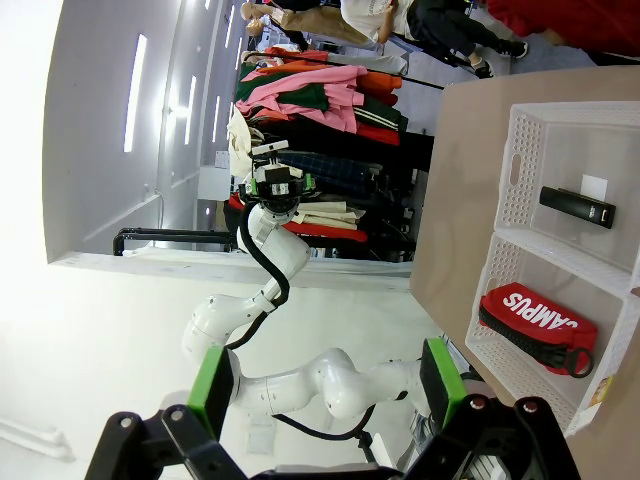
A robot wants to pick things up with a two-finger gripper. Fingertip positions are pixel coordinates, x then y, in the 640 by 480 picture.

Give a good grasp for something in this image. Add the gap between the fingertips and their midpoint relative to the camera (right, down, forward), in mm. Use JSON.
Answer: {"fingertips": [[577, 223], [585, 188]], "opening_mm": 51, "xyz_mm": [370, -55, 421]}

